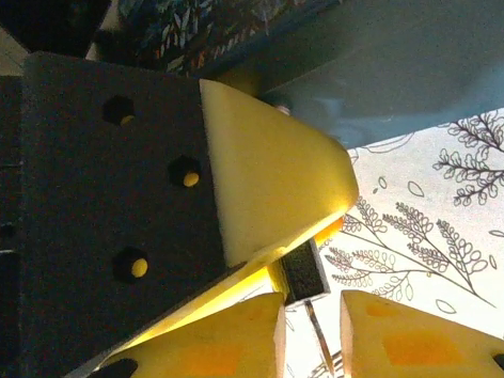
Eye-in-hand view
(1) How far is the padlock near (304, 270) displaced vertically from the end effector's aim, in the end effector frame?
Solution: Up 9 millimetres.
(2) Tell me the distance from the viewpoint to the padlock near (304, 270).
Solution: 93 millimetres.
